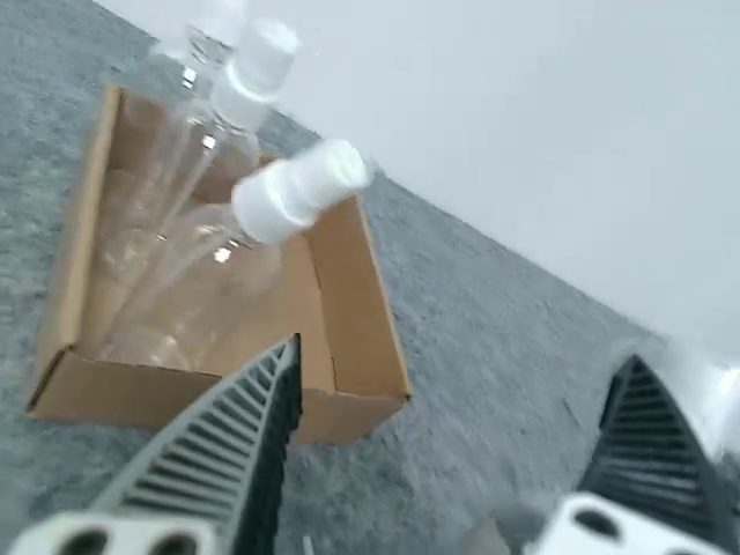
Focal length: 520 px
[request] distance camera pixel (x=547, y=451)
In m, please. Just the number.
[reply] 0.408
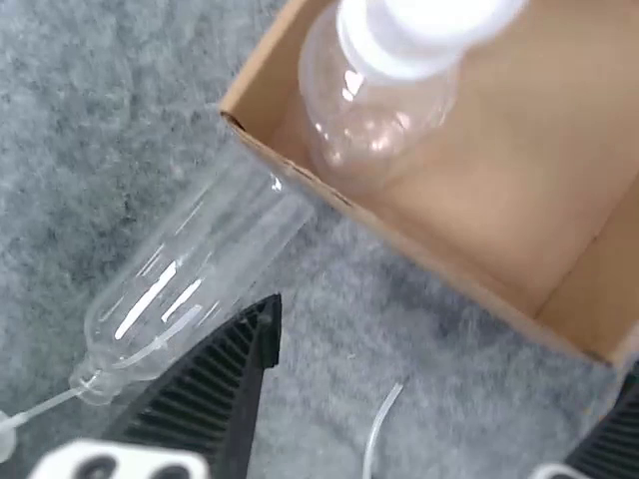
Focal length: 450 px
[request] distance camera pixel (x=554, y=32)
In m, please. Just the number.
[reply] 0.205
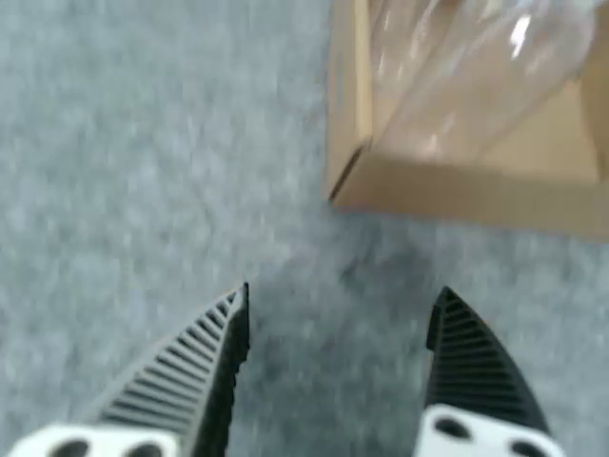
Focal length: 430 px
[request] distance camera pixel (x=147, y=313)
In m, please. Just the number.
[reply] 0.149
